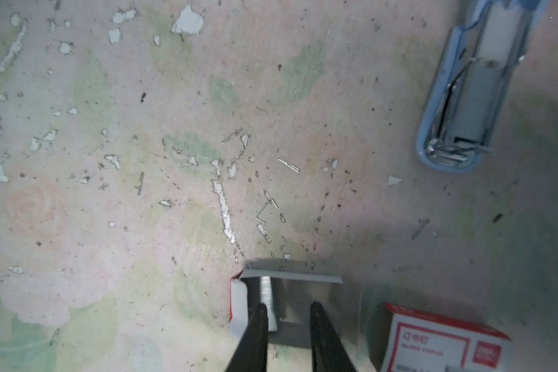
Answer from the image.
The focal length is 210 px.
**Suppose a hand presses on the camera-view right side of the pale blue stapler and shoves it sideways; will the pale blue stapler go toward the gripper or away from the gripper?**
toward the gripper

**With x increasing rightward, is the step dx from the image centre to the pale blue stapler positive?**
yes

